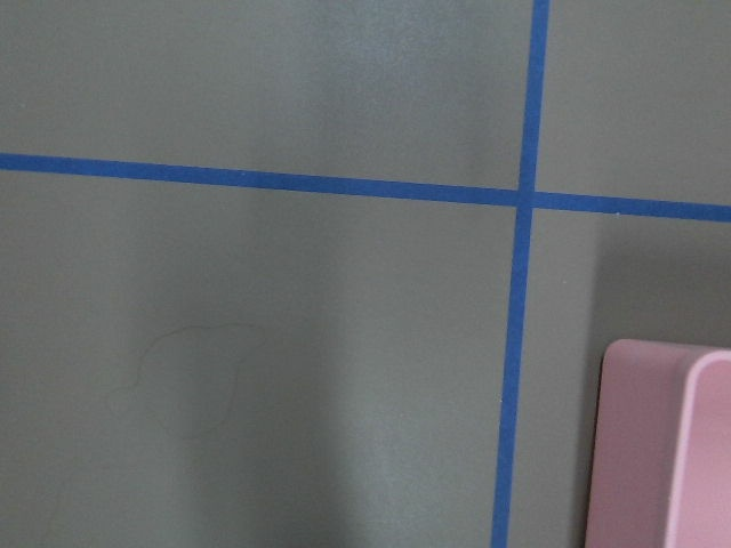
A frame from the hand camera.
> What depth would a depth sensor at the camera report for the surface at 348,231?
32.5 cm
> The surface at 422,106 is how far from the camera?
32.2 cm
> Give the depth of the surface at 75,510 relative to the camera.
33.1 cm
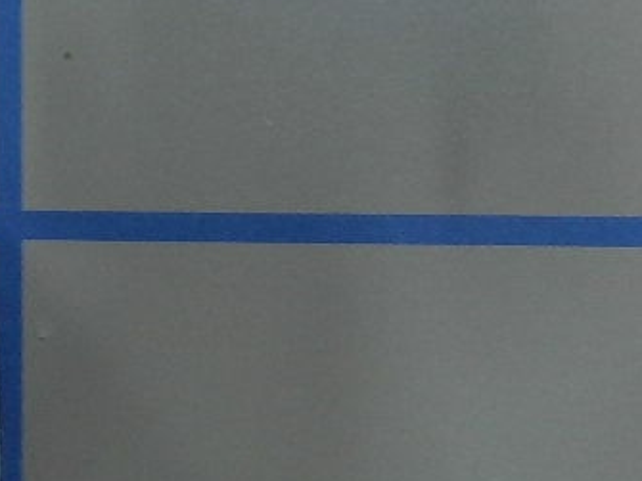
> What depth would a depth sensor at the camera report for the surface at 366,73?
29.5 cm
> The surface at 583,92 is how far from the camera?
29.2 cm
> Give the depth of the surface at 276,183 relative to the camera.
29.7 cm
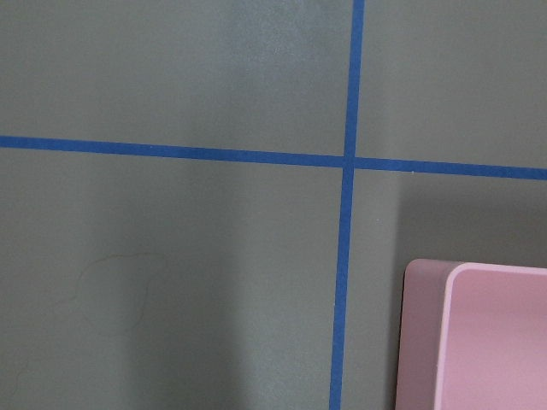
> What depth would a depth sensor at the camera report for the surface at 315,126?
34.7 cm
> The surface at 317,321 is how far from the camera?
34.4 cm
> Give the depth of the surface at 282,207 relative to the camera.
34.6 cm
